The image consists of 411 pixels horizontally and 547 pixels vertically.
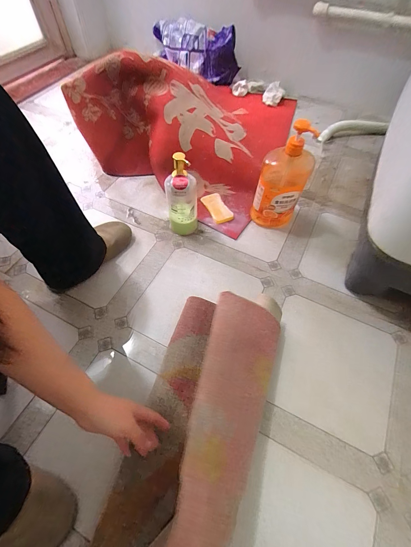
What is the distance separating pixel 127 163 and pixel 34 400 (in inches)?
27.12

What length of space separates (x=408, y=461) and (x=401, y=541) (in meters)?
0.112

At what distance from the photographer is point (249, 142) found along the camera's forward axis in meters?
1.037

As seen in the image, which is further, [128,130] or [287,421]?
[128,130]

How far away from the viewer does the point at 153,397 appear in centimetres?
46.1

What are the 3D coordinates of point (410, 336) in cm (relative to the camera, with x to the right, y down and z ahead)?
(44.4, 13.7, 57.4)

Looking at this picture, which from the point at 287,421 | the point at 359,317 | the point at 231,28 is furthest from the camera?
the point at 231,28

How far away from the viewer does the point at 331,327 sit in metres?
0.579

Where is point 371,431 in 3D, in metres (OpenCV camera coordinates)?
(0.298, 0.284, 0.477)

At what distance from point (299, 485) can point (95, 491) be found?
0.334 meters

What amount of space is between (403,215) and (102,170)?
815 millimetres

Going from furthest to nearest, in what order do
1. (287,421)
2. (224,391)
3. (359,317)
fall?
(359,317) > (287,421) > (224,391)

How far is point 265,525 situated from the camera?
412mm

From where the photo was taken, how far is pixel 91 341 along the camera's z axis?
555 millimetres

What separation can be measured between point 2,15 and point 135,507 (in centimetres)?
174.7

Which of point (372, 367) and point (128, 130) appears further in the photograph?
point (128, 130)

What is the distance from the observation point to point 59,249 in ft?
1.832

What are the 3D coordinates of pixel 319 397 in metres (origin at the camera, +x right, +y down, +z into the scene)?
(0.217, 0.235, 0.504)

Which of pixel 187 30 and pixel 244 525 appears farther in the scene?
pixel 187 30

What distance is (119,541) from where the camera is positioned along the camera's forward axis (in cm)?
37.2

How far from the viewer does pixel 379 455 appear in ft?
1.503

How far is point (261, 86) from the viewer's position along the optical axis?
1051 mm

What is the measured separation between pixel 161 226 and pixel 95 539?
618 millimetres
